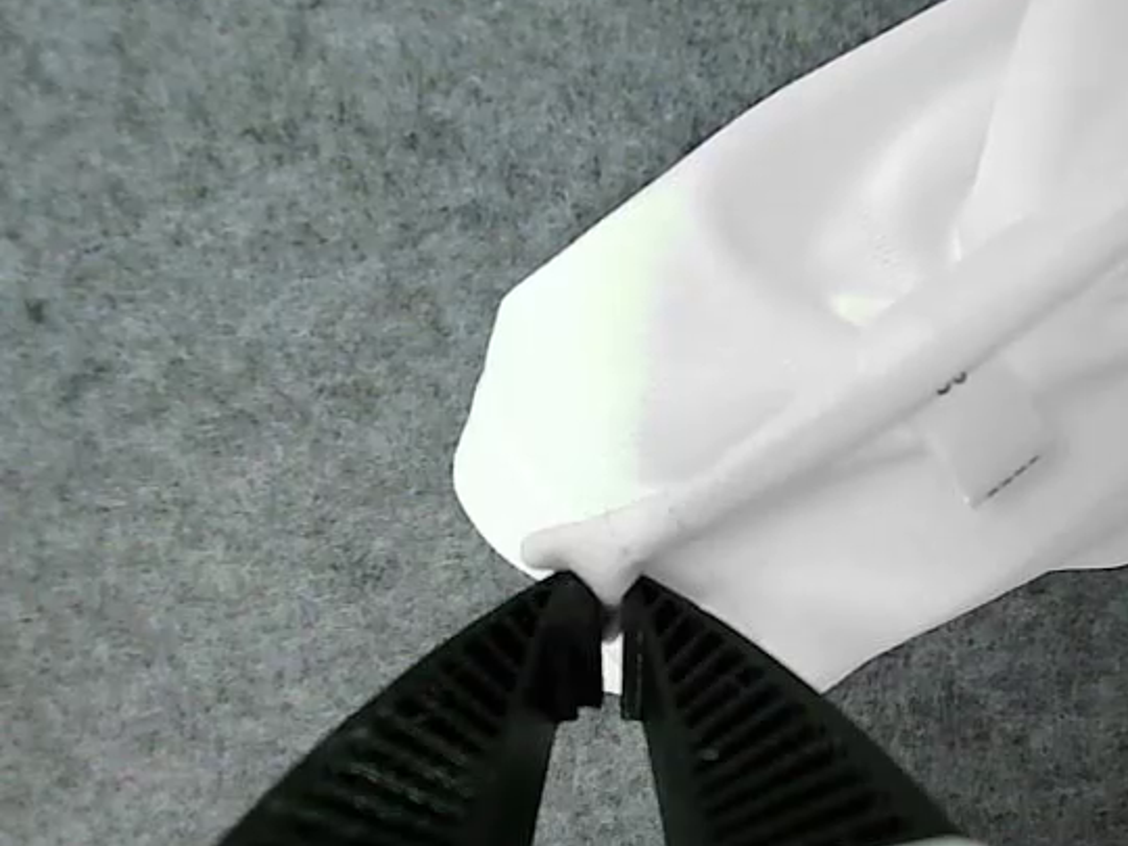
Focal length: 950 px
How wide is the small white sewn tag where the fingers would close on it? 0.7 inches
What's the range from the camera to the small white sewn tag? 5.9 inches
